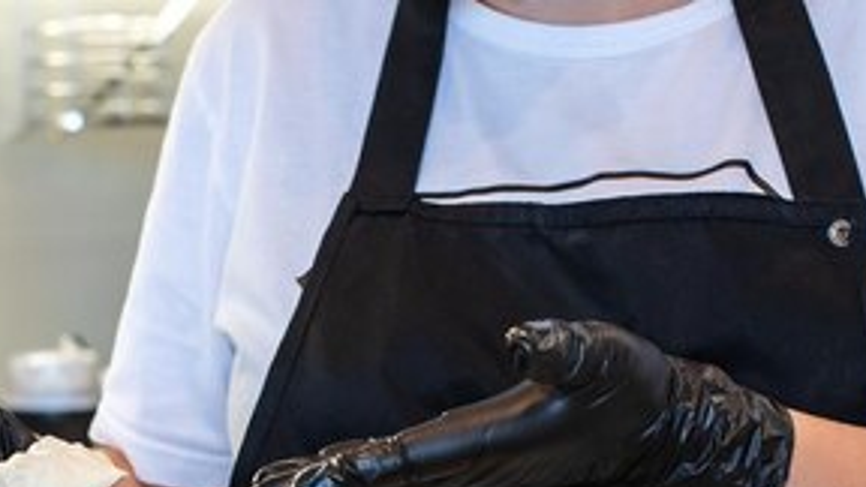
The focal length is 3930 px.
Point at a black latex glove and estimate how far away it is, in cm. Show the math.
Location: (566, 440)
Edge pixels: (260, 470), (789, 422)
Size in the image = √((789 - 260)² + (470 - 422)²) = 531 px
Real size ≈ 20.6 cm
Distance = focal length · real size / size in the image = 3930 · 20.6 / 531 = 152.5 cm
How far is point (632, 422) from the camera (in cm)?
152.1
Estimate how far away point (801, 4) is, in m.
1.741
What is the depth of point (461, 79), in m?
1.812
